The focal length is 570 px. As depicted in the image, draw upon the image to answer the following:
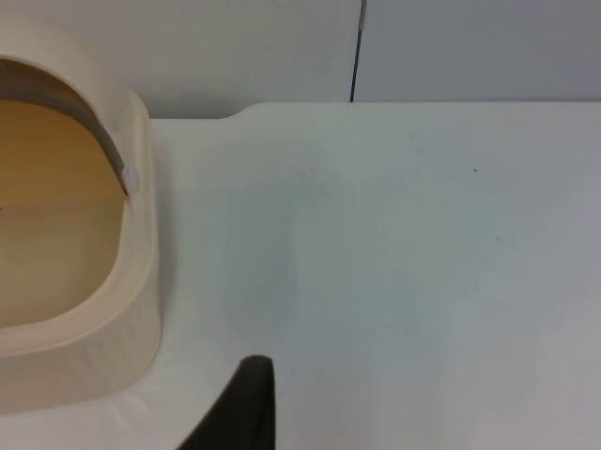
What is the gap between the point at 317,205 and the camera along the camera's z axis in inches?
23.62

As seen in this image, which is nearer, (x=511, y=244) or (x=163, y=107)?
(x=511, y=244)

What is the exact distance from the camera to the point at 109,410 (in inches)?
18.39

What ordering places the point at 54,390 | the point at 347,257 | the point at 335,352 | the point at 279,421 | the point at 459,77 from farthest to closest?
1. the point at 459,77
2. the point at 347,257
3. the point at 335,352
4. the point at 279,421
5. the point at 54,390

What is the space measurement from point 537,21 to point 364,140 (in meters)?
0.216

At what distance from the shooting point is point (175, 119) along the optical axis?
675mm

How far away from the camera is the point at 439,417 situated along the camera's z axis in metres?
0.469

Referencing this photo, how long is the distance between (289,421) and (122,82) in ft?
1.404

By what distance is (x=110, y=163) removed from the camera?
1.272ft

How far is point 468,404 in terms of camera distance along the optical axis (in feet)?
1.564

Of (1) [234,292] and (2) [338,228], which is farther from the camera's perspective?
(2) [338,228]

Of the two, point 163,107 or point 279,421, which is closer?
point 279,421

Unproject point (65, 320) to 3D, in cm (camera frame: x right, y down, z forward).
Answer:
(-14.5, 4.9, 35.8)

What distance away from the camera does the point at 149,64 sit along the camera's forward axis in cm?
64.1

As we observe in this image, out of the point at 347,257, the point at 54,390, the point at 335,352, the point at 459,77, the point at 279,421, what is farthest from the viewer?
the point at 459,77

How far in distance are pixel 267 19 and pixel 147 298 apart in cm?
34.0

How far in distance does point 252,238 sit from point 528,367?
27.9 cm

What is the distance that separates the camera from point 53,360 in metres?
0.375

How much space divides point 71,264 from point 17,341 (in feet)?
0.651

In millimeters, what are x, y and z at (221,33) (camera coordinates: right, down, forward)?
(-83, -221, 609)

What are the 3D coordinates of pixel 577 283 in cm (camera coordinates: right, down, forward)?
(26.5, 4.0, 55.0)

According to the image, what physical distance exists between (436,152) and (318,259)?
0.664 feet

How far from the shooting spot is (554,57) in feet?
2.137
